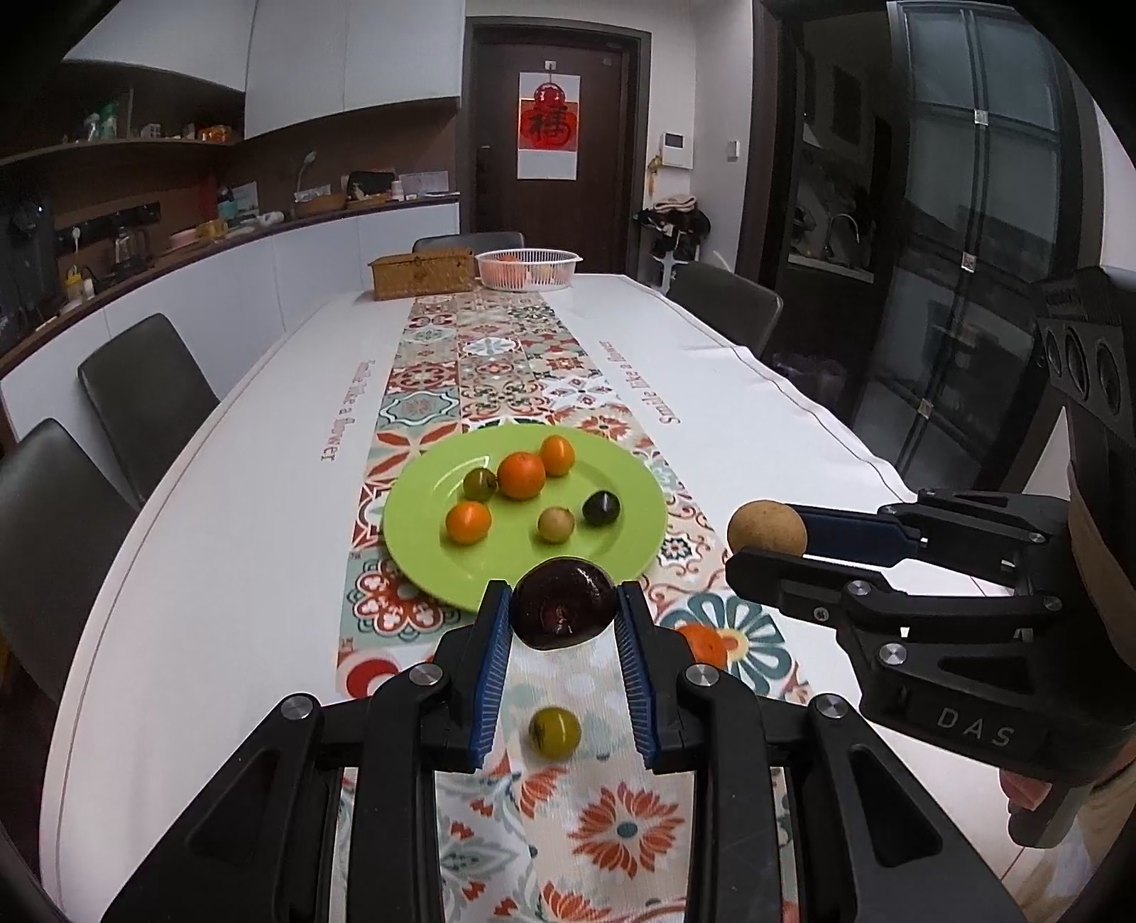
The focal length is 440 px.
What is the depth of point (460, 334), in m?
0.70
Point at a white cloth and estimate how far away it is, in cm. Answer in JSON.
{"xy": [214, 569], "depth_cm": 27.7}
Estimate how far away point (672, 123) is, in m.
1.71
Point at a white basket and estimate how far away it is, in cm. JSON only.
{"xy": [527, 268], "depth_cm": 91.6}
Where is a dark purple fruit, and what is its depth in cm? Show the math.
Position in the image: (563, 602)
Endpoints: (550, 560), (574, 645)
Span in the image = √((574 - 550)² + (645 - 560)²) = 88 px
True span ≈ 2.4 cm
Distance from the camera = focal length · true span / span in the image = 440 · 2.4 / 88 = 12.0 cm
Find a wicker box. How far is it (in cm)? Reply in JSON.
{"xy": [423, 274], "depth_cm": 92.3}
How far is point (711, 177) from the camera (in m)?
1.73
